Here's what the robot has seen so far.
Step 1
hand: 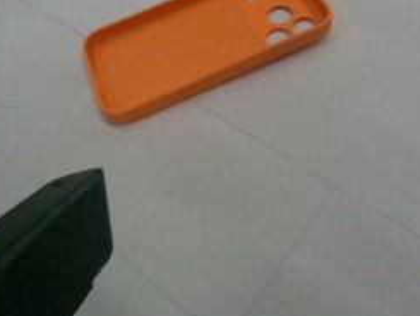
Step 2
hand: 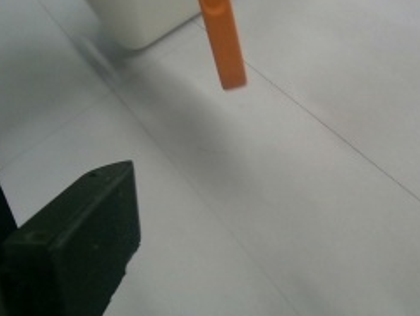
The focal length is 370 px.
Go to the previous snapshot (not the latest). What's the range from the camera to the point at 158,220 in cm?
20.0cm

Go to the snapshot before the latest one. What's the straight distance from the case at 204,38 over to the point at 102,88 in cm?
7.3cm

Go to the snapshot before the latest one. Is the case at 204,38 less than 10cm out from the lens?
No

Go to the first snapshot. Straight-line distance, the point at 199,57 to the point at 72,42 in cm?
9.5cm

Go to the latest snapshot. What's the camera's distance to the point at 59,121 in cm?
31.5cm

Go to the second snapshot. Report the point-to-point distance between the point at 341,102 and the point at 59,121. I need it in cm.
22.0cm

